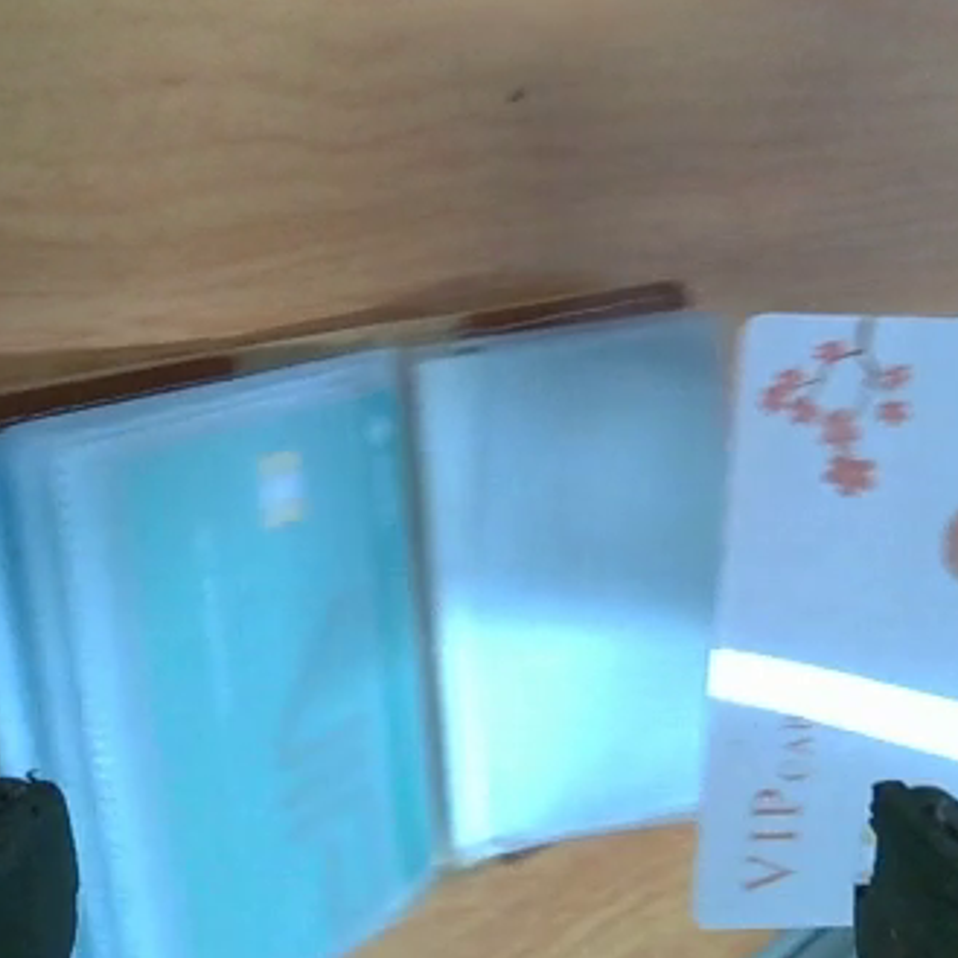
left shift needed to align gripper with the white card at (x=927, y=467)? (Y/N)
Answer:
N.
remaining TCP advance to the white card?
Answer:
Approximately 5.9 centimetres.
